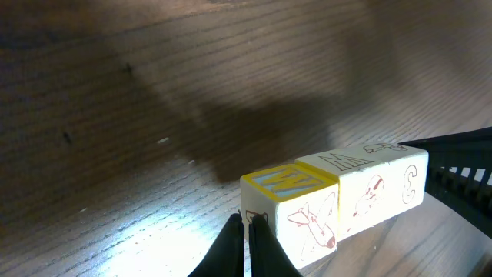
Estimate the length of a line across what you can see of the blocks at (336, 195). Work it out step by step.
Real span ≈ 3.8 cm
Edges: (323, 152), (349, 236)
Span in pixels = √((349 − 323)² + (236 − 152)²) = 88 px
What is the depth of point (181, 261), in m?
0.128
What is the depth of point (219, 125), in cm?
13.3
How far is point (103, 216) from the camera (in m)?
0.109
